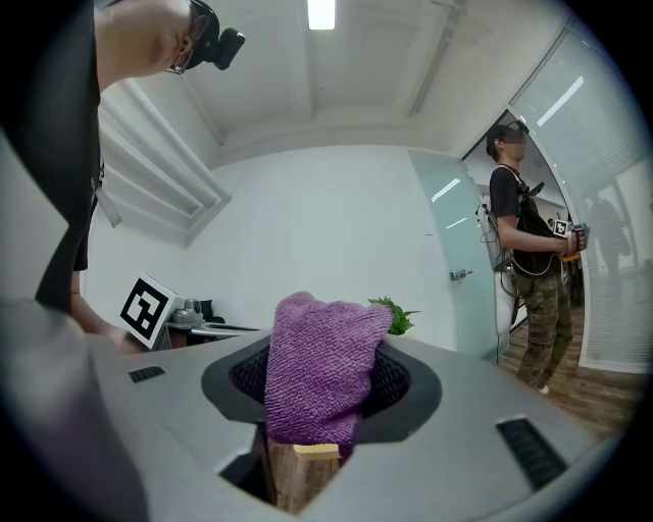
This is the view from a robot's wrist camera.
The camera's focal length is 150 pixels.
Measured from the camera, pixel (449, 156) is 1.4 metres away.
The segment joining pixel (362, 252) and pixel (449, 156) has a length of 1.7 metres.
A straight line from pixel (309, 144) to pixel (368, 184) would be 0.9 metres long.
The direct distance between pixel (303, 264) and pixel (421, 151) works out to 1.8 metres.
